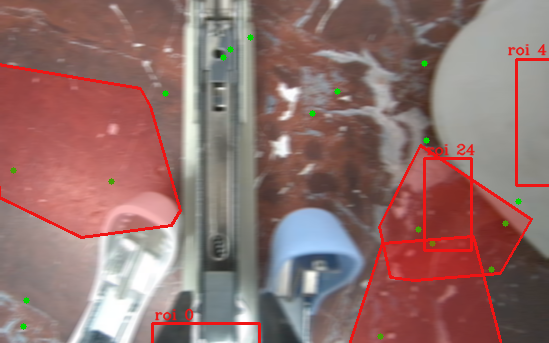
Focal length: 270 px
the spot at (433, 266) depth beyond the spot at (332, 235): 68 millimetres.
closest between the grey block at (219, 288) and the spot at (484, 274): The grey block at (219, 288).
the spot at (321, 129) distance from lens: 139 millimetres.
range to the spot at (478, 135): 118 millimetres.
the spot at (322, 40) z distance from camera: 135 millimetres.
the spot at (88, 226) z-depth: 122 millimetres.
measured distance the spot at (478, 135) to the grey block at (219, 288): 112 millimetres.
